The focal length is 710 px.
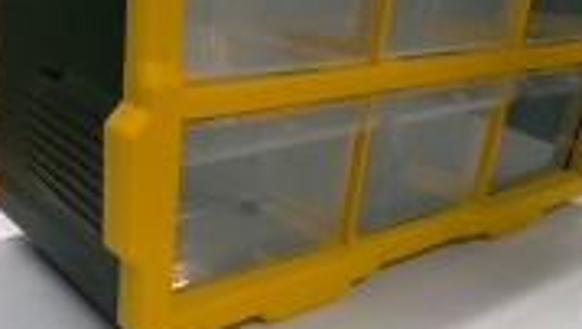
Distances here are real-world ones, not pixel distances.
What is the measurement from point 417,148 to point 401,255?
0.061m

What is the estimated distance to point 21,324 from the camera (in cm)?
31.1

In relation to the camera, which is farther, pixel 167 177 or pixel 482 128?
pixel 482 128

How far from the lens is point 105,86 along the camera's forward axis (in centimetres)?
27.0

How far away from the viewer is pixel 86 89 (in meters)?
0.282

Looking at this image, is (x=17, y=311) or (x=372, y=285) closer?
(x=17, y=311)

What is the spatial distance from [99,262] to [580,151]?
1.244 feet

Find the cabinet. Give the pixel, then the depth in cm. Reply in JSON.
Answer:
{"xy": [138, 154], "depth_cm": 25.5}

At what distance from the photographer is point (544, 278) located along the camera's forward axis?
0.429m

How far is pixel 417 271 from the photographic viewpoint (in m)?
0.416

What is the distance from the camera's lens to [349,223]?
376 millimetres

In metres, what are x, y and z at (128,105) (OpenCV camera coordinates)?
(-0.060, -0.022, 0.256)

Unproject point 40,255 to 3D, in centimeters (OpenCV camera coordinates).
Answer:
(-13.8, 5.0, 37.2)

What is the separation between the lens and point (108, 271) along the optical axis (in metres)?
0.292

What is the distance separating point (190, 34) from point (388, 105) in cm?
12.4

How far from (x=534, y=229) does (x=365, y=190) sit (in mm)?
166

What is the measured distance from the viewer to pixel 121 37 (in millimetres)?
257
